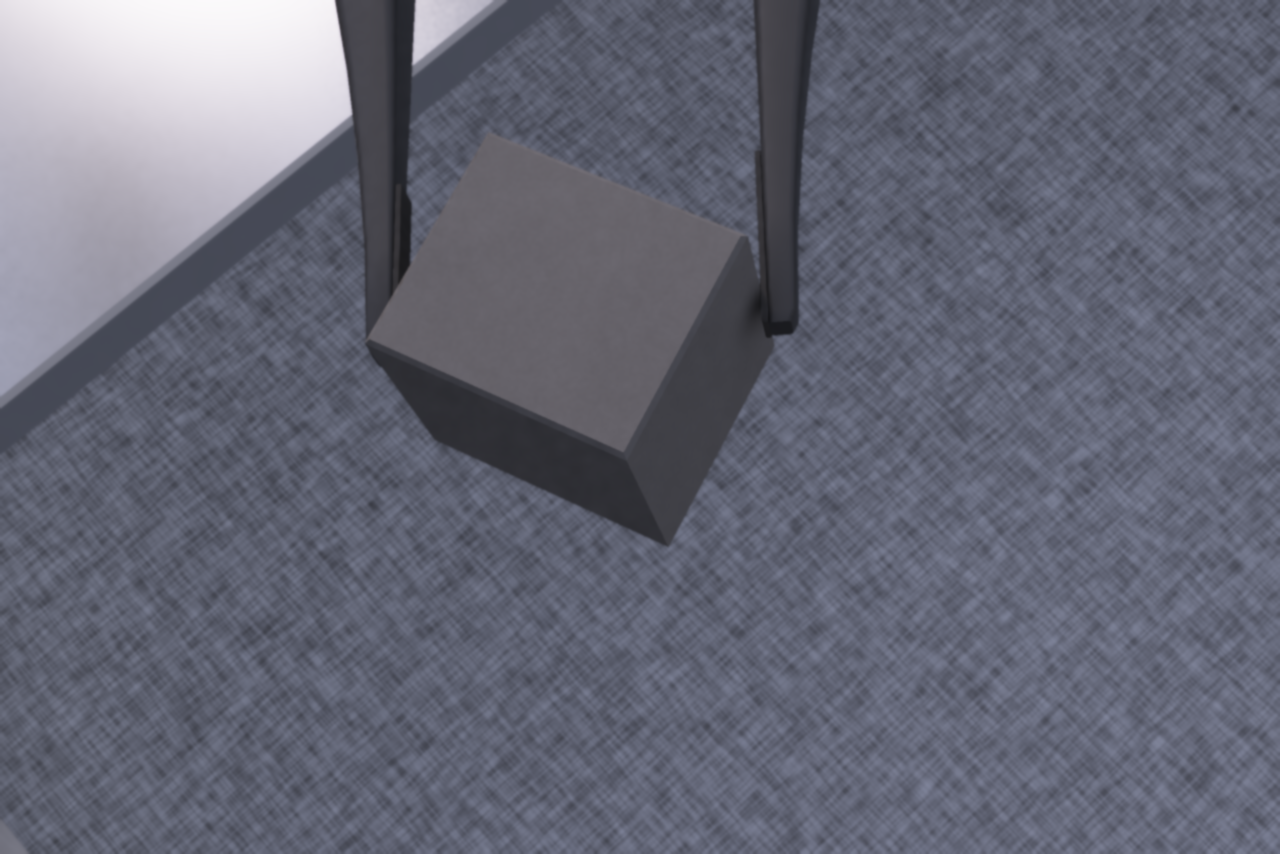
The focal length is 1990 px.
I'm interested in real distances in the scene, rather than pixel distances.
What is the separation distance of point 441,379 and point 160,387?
3.464ft

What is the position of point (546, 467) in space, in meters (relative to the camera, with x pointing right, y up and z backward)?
(-0.013, -0.006, -0.285)

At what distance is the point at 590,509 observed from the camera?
0.970ft

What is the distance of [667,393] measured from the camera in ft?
0.86

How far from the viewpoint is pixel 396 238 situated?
29.4 centimetres

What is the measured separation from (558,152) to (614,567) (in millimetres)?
287

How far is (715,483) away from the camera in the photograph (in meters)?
1.26

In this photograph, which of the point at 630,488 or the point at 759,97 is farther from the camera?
the point at 759,97

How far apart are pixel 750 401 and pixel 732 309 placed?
3.307 ft

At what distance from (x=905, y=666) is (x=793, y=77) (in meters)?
0.97

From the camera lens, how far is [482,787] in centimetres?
121.0

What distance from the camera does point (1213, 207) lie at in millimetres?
1318

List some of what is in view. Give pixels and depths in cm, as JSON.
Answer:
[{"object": "block", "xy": [577, 336], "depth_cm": 26.5}]

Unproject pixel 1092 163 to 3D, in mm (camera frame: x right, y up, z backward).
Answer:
(303, 176, -1328)

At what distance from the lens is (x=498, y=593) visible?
1244 mm

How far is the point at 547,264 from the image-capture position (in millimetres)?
270

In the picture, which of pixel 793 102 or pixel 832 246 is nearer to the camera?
pixel 793 102

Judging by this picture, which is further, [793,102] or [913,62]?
[913,62]
